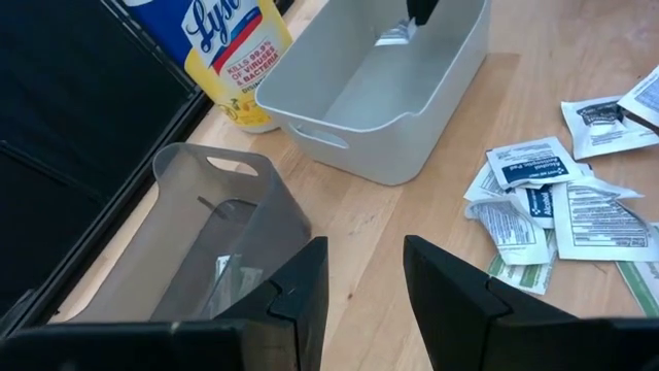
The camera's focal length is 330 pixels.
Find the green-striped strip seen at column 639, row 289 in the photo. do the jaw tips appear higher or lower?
higher
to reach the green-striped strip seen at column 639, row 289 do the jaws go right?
yes
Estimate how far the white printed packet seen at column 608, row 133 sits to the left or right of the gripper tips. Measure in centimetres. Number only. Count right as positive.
17.5
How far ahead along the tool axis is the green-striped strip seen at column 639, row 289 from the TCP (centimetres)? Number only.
5.5
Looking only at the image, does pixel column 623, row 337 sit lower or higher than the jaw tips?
lower
